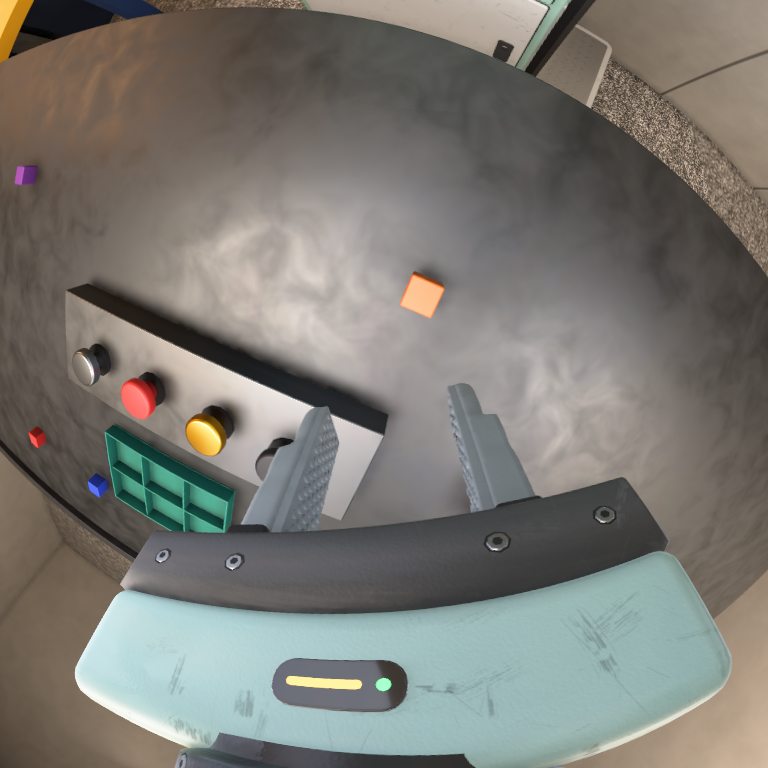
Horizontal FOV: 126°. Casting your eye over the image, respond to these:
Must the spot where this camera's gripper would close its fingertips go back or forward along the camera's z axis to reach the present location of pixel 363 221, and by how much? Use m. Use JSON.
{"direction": "forward", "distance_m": 0.124}

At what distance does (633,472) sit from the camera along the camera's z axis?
1.144 feet

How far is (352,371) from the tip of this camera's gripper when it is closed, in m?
0.188

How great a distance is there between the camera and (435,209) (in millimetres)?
265

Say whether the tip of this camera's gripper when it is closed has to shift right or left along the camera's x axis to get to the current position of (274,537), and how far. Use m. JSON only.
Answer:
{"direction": "left", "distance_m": 0.026}

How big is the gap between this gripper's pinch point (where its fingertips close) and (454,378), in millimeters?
186

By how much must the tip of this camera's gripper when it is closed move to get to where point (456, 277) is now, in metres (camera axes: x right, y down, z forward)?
(0.059, -0.105, 0.135)

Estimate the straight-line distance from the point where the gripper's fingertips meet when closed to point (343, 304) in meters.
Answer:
0.183

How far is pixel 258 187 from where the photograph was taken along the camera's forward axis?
0.884 feet

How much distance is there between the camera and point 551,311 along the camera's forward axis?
288mm

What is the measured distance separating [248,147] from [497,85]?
0.745 feet

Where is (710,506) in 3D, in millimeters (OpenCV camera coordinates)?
(521, 196, 361)

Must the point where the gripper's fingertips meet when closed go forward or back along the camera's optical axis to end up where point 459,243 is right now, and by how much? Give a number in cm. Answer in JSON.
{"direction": "forward", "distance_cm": 12.3}

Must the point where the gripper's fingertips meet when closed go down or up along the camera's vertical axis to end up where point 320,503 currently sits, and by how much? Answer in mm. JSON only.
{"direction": "down", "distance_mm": 28}

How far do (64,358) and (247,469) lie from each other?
1.212ft

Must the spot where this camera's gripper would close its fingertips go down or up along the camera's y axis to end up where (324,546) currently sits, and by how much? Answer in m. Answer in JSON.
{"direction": "down", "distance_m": 0.017}

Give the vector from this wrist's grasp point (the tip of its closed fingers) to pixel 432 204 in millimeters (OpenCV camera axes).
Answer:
(37, -163, 111)

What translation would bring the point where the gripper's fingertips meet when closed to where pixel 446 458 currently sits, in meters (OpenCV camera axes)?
(0.064, 0.066, 0.213)

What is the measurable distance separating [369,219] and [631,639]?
0.996ft

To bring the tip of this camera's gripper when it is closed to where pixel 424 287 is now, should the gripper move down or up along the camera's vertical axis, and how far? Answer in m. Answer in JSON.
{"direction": "up", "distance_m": 0.090}
